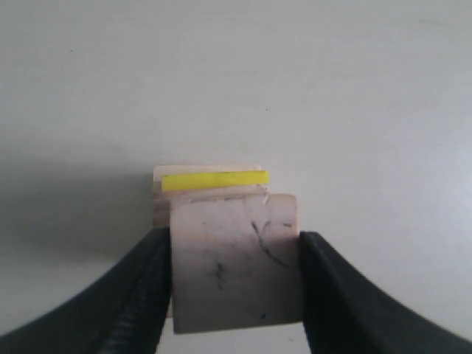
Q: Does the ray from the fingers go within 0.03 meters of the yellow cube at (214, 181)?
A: yes
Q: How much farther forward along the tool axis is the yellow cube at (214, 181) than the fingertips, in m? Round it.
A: About 0.08 meters.
